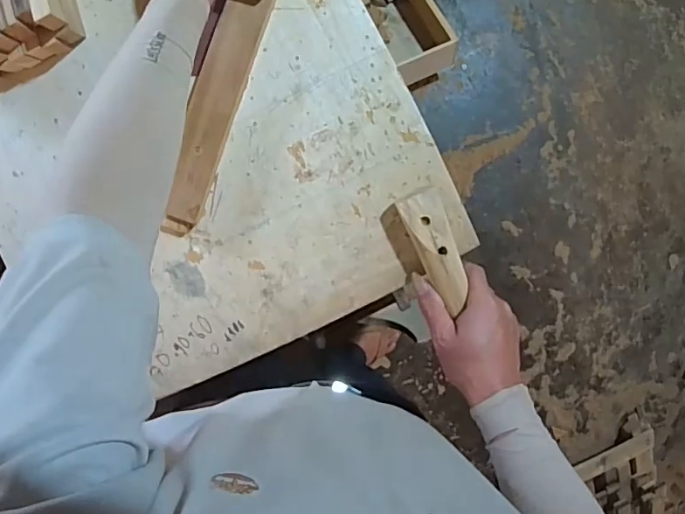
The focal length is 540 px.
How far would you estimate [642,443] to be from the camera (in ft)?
5.14

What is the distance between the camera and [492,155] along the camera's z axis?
1504 mm

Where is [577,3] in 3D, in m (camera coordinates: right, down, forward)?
(0.754, -0.759, 1.428)

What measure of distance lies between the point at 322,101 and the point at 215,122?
0.367 ft

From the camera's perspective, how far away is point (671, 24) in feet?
4.77

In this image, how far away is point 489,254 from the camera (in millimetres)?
1526

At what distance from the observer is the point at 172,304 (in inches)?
22.49

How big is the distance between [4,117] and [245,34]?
0.30 m

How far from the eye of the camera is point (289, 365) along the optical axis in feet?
4.46

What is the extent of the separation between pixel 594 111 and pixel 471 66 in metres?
0.42

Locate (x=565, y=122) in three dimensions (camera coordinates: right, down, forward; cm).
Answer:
(67.7, -38.3, 148.8)

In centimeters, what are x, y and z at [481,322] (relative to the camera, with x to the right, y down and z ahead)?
(14.1, 6.8, 53.5)

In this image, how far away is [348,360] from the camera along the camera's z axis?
1.47 metres

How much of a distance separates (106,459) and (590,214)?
158.3 cm

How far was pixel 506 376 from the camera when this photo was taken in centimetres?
53.6

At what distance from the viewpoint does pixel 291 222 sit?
1.839 ft
